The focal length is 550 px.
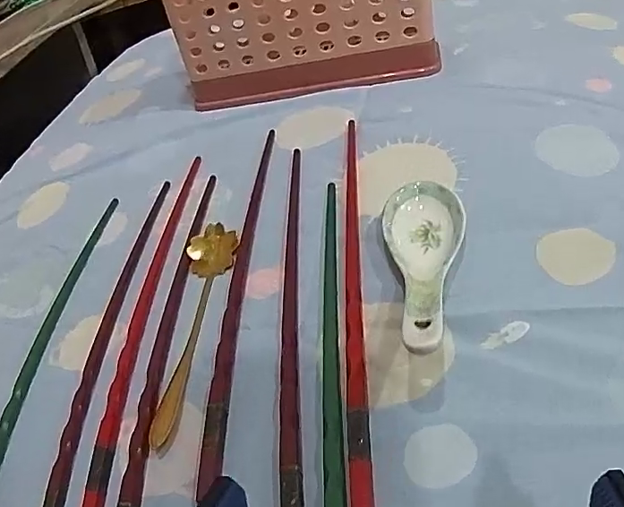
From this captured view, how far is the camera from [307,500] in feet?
0.568

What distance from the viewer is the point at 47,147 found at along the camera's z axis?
0.453 meters

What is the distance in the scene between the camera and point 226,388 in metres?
0.212

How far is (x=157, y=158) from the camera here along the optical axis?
1.218ft

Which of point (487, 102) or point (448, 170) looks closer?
point (448, 170)

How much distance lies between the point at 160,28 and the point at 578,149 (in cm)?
72.7

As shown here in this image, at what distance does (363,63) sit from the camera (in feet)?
1.216

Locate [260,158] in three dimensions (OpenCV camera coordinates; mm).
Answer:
(-32, -58, 334)

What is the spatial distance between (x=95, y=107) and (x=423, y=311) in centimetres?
40.6

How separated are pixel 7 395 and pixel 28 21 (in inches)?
23.92

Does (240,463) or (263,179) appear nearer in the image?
(240,463)

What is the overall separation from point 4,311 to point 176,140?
0.165 metres

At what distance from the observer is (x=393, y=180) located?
287 millimetres

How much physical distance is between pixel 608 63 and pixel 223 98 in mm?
282

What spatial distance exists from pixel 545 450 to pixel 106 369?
0.190 meters

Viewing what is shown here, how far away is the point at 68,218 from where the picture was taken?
0.348 metres

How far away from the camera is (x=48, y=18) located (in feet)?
1.988

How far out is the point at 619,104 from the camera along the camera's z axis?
0.992 ft

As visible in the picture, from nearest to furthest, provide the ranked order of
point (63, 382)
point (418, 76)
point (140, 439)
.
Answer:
point (140, 439), point (63, 382), point (418, 76)

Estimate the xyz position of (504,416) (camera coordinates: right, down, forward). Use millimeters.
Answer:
(66, 56, 177)

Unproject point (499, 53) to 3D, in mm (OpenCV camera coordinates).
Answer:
(131, -154, 380)

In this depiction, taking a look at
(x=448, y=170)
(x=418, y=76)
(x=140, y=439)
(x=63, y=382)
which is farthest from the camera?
(x=418, y=76)

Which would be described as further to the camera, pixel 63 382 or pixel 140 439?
pixel 63 382
